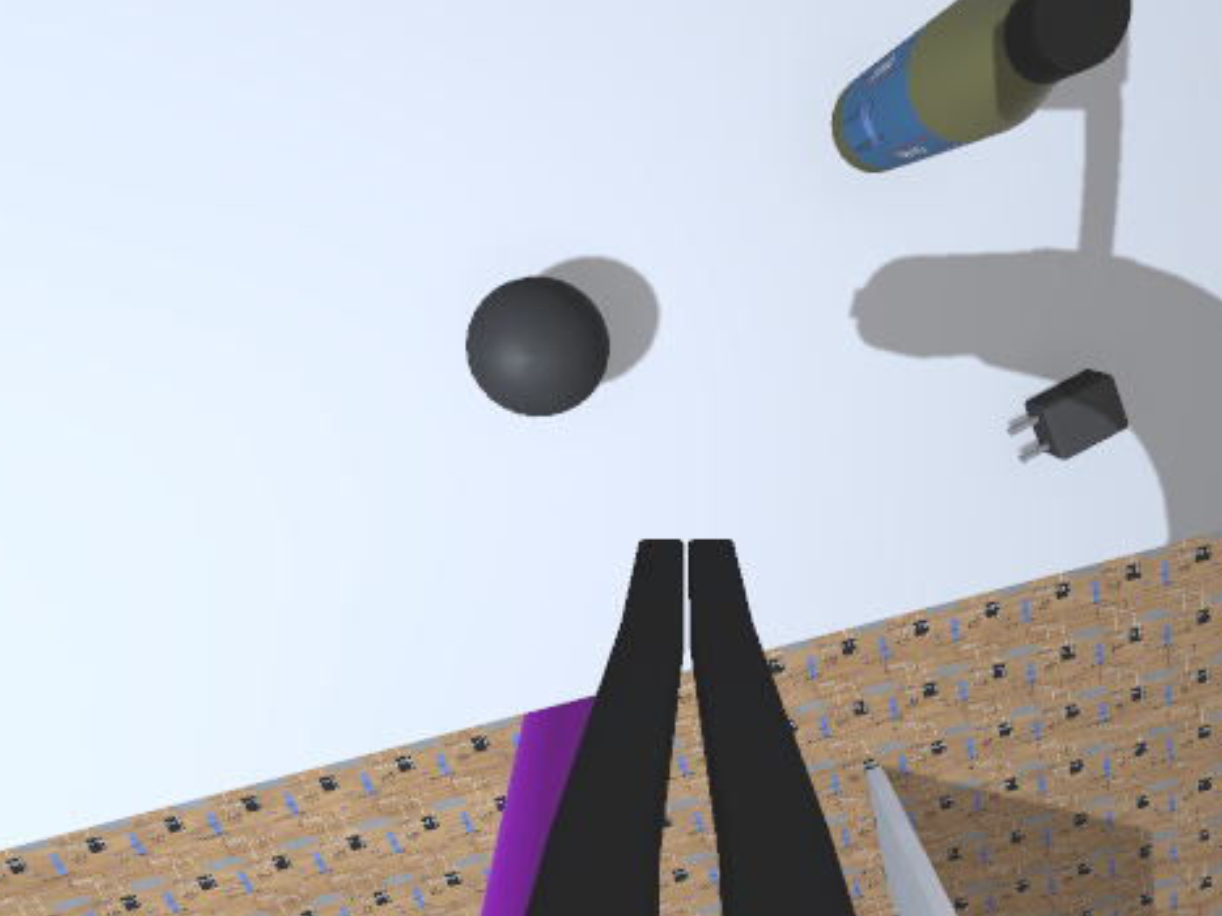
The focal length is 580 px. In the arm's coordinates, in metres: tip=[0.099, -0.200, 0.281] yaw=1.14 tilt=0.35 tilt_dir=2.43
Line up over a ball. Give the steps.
Ball: at (537, 346)
Spot straight below the gripper: (646, 371)
Gap right in the picture ≈ -0.048 m
Gap up in the picture ≈ 0.024 m
Picture right, in the arm's axes = (cos(yaw), sin(yaw)) = (cos(1.14), sin(1.14)) = (0.418, 0.909)
Picture up, in the arm's axes = (-sin(yaw), cos(yaw)) = (-0.909, 0.418)
Move = gap right · picture right + gap up · picture up = -0.048 · (0.418, 0.909) + 0.024 · (-0.909, 0.418) = (-0.042, -0.034) m
Goal = tip + move = (0.099, -0.200) + (-0.042, -0.034) = (0.057, -0.234) m
Length of the move = √((-0.042)² + (-0.034)²) = 0.054 m
Lined up before the move (within 0.02 m)? 0.054 ≥ 0.02, so no
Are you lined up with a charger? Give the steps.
Charger: at (1074, 414)
Spot straight below the gripper: (646, 371)
Gap right in the picture ≈ 0.238 m
Gap up in the picture ≈ -0.029 m
Picture right, in the arm's axes = (cos(yaw), sin(yaw)) = (cos(1.14), sin(1.14)) = (0.418, 0.909)
Picture up, in the arm's axes = (-sin(yaw), cos(yaw)) = (-0.909, 0.418)
Move = gap right · picture right + gap up · picture up = 0.238 · (0.418, 0.909) + (-0.029) · (-0.909, 0.418) = (0.126, 0.204) m
Goal = tip + move = (0.099, -0.200) + (0.126, 0.204) = (0.225, 0.004) m
Length of the move = √(0.126² + 0.204²) = 0.240 m
Lined up (within 0.02 m)? 0.240 ≥ 0.02, so no
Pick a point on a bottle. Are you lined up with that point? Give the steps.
Bottle: at (982, 64)
Spot straight below the gripper: (646, 371)
Gap right in the picture ≈ 0.109 m
Gap up in the picture ≈ 0.120 m
Picture right, in the arm's axes = (cos(yaw), sin(yaw)) = (cos(1.14), sin(1.14)) = (0.418, 0.909)
Picture up, in the arm's axes = (-sin(yaw), cos(yaw)) = (-0.909, 0.418)
Move = gap right · picture right + gap up · picture up = 0.109 · (0.418, 0.909) + 0.120 · (-0.909, 0.418) = (-0.064, 0.149) m
Goal = tip + move = (0.099, -0.200) + (-0.064, 0.149) = (0.035, -0.051) m
Length of the move = √((-0.064)² + 0.149²) = 0.162 m
Lined up (within 0.02 m)? 0.162 ≥ 0.02, so no
